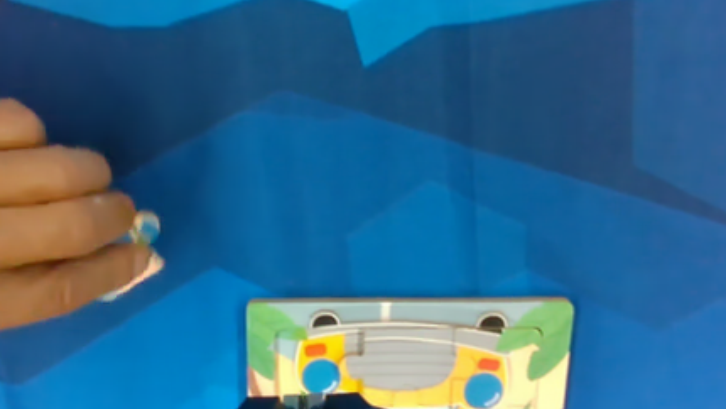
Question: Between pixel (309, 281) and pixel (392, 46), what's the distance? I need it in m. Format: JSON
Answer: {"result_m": 0.109}

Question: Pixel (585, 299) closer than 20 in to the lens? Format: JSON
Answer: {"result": true}

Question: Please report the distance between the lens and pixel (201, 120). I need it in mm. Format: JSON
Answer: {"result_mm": 315}

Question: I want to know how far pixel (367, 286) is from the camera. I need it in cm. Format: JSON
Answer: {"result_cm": 34.4}

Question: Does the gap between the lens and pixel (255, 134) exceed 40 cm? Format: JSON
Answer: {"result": false}

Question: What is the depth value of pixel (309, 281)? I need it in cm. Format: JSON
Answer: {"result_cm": 34.1}

